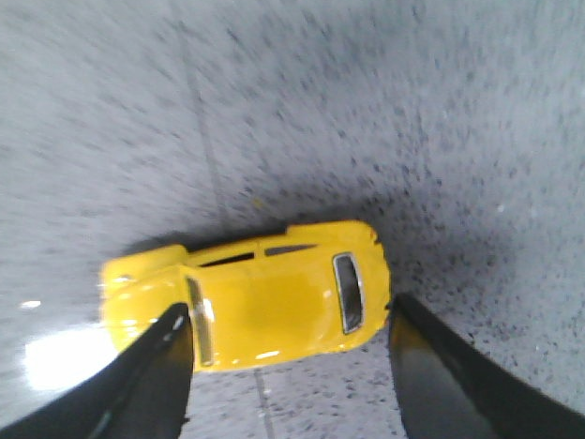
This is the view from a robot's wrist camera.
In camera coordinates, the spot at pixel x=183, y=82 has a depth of 0.178 m.
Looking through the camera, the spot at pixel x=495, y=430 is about 0.063 m away.
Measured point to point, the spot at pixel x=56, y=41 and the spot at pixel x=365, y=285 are 0.144 m apart.
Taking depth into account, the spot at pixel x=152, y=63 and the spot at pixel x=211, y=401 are 0.133 m apart.
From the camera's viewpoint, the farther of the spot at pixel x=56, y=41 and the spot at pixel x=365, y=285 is the spot at pixel x=56, y=41.
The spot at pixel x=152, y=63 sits 0.176 m from the camera.
